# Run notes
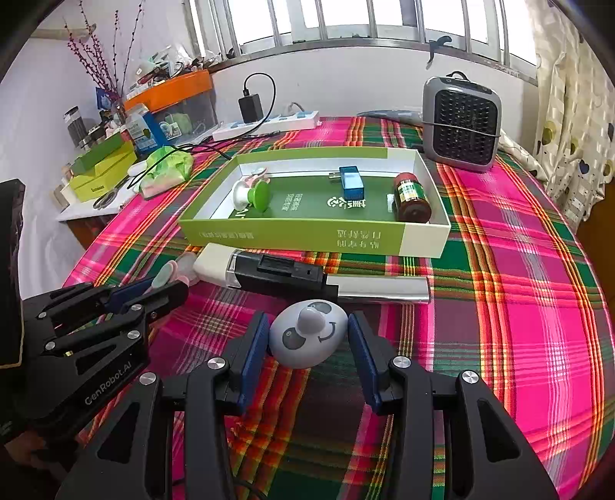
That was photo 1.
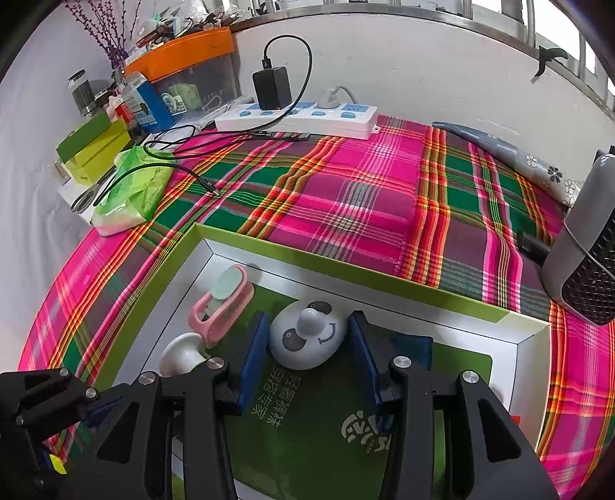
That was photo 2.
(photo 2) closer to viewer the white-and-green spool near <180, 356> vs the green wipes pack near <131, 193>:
white-and-green spool
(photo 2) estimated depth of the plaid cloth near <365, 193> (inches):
7.8
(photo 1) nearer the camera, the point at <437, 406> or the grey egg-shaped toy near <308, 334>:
point at <437, 406>
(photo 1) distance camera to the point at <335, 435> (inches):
4.1
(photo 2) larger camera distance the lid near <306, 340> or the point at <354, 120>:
point at <354, 120>
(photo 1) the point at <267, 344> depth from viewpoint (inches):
4.4
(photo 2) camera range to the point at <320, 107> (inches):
11.2
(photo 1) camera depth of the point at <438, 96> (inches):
8.4
